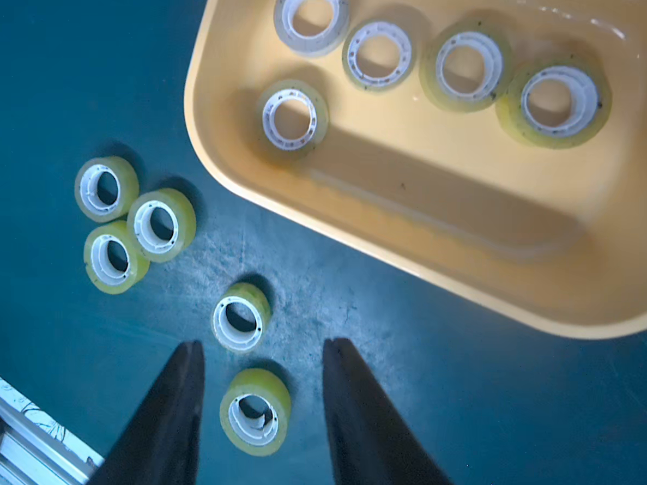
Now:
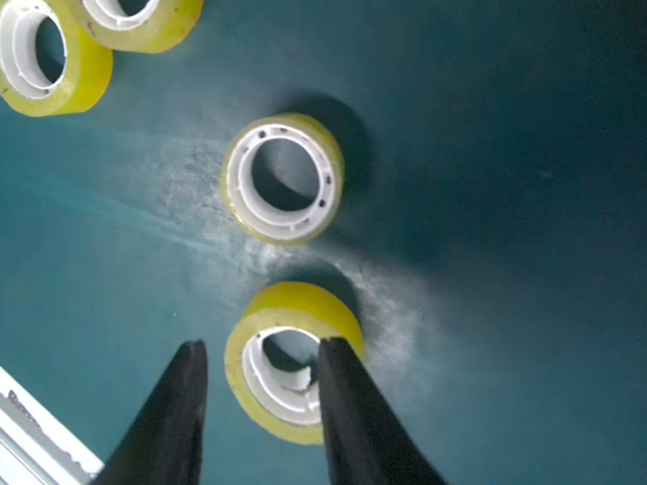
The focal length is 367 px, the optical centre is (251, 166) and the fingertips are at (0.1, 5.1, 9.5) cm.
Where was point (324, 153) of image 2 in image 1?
[260, 306]
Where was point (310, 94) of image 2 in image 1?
[252, 274]
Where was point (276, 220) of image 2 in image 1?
[239, 340]
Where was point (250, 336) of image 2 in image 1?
[231, 400]
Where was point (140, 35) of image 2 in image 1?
[167, 255]
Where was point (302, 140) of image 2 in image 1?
[249, 302]
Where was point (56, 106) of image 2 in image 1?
[124, 289]
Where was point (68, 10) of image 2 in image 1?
[130, 242]
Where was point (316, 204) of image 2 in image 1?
[257, 329]
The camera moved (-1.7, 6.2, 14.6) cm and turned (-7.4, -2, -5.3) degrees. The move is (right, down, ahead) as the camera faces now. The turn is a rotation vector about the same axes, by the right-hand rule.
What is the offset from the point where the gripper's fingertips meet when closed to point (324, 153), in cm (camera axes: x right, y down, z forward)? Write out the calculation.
Match in image 1: (260, 306)
Lens distortion: small, but non-square pixels can throw off triangulation
Depth by eye ≈ 11.7 cm
Right of the camera = (x − centre x) × depth ÷ focal length = (324 − 251) × 11.7 ÷ 367 = 2.3 cm
Down from the camera = (y − centre y) × depth ÷ focal length = (153 − 166) × 11.7 ÷ 367 = -0.4 cm
From the fingertips = (right, down, depth) − fingertips = (2.3, -0.4, 11.7) − (0.1, 5.1, 9.5) = (2.2, -5.5, 2.2) cm
Between the fingers? no
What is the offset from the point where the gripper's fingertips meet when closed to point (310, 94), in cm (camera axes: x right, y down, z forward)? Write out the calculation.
Match in image 1: (252, 274)
Lens distortion: small, but non-square pixels can throw off triangulation
Depth by eye ≈ 12.9 cm
Right of the camera = (x − centre x) × depth ÷ focal length = (310 − 251) × 12.9 ÷ 367 = 2.1 cm
Down from the camera = (y − centre y) × depth ÷ focal length = (94 − 166) × 12.9 ÷ 367 = -2.5 cm
From the fingertips = (right, down, depth) − fingertips = (2.1, -2.5, 12.9) − (0.1, 5.1, 9.5) = (2.0, -7.6, 3.4) cm
Between the fingers? no
